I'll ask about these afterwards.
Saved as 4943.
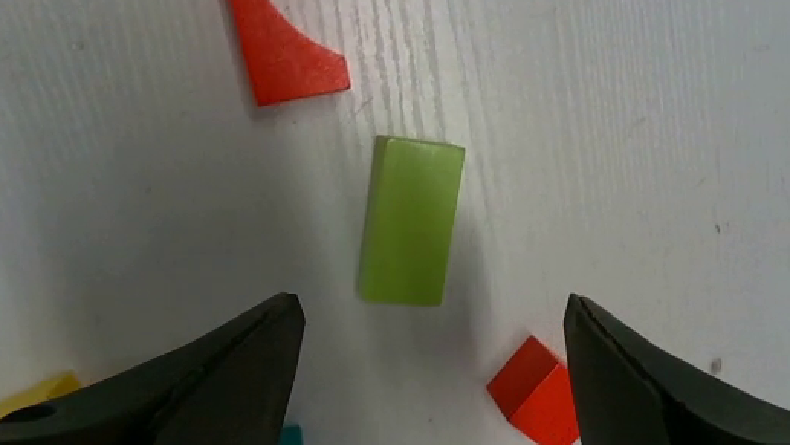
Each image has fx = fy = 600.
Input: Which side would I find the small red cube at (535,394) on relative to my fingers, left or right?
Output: right
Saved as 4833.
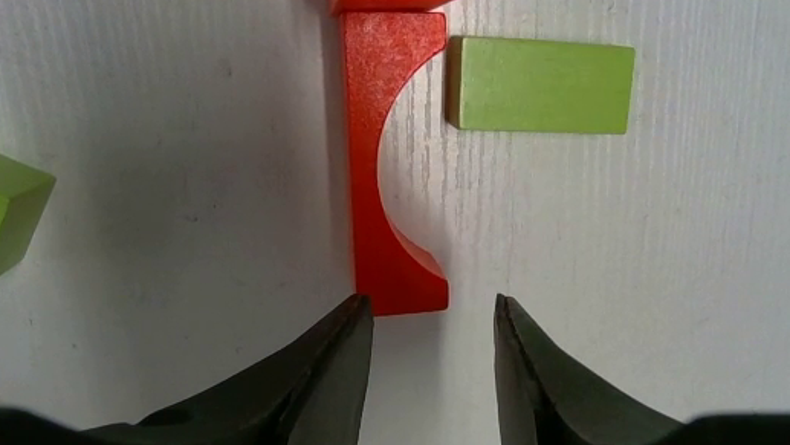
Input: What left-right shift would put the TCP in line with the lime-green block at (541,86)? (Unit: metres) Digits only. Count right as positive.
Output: 0.029
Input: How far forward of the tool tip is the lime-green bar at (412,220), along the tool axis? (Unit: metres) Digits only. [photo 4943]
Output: 0.037
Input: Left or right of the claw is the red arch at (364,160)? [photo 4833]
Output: left
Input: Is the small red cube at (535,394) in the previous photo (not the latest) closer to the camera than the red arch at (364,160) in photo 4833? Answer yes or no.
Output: no
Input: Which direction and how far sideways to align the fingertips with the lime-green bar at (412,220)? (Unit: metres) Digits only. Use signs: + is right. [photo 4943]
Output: -0.008
